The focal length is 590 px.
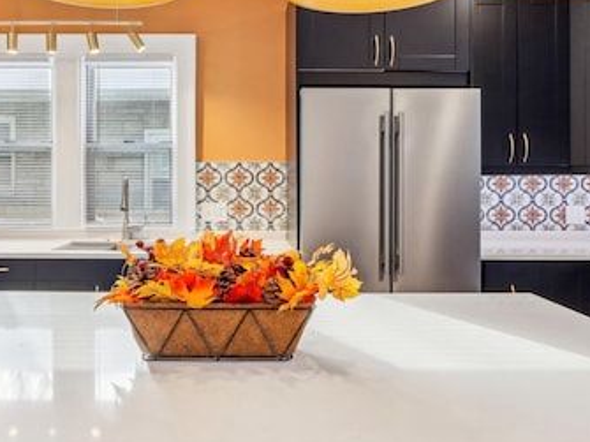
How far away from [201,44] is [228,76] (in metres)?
0.26

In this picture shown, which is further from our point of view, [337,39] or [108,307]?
[337,39]

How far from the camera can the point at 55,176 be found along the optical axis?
11.4 feet

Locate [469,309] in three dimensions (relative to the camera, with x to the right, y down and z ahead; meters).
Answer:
(0.49, 0.24, 1.77)

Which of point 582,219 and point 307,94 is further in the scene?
point 582,219

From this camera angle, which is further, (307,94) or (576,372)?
(307,94)

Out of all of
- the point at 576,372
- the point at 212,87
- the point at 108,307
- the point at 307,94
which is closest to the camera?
the point at 576,372

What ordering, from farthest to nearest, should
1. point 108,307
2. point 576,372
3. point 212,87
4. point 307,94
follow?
point 212,87 → point 307,94 → point 108,307 → point 576,372

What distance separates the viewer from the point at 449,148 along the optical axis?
3.11 metres

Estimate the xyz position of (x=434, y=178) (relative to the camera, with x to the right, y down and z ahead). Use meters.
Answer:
(0.71, -0.23, 3.11)

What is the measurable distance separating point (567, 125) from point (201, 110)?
2115mm

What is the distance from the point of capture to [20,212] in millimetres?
3526

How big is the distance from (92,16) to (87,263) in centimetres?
156

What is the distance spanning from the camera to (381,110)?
305cm

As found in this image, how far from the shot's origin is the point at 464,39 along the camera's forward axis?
318 cm

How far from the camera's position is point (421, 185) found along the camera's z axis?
3.10m

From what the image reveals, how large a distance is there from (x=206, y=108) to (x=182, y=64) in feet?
1.01

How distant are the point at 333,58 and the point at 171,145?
1137 mm

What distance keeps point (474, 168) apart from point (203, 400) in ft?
8.02

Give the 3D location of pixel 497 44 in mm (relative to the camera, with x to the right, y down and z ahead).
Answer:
(1137, -1006, 3383)

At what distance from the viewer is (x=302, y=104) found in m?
3.02

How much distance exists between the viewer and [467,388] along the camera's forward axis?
1.14 metres

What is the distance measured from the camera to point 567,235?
3.81 meters
